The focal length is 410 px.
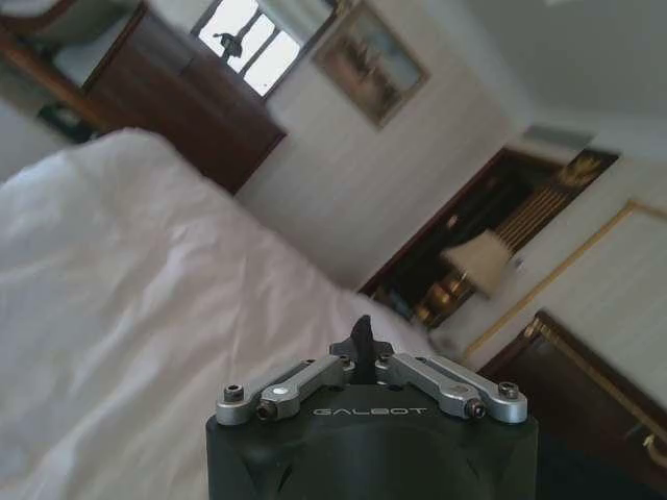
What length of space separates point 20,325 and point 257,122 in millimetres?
2530

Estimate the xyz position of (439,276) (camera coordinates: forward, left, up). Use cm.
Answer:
(375.4, -94.9, -19.1)

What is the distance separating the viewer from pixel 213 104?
270.3 cm

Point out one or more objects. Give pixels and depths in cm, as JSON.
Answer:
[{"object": "white duvet", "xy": [103, 302], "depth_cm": 61.6}]

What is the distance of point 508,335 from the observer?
7.886 feet

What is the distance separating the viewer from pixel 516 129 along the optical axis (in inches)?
142.43

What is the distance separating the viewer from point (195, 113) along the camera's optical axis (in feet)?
8.86

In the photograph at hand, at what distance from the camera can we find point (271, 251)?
1.41 m

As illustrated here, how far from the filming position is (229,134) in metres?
2.79

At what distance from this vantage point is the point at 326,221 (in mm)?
3657

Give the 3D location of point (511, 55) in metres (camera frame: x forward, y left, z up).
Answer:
(3.148, -1.357, 1.545)

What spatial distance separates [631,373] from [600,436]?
1.058 ft

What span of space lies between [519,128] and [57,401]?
3.91 meters

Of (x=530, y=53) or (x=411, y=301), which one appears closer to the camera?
(x=530, y=53)

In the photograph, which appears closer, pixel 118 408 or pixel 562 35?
pixel 118 408

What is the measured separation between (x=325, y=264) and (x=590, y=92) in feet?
7.92

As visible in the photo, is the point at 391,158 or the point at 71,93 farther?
the point at 391,158

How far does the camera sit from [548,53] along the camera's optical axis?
2.77 meters
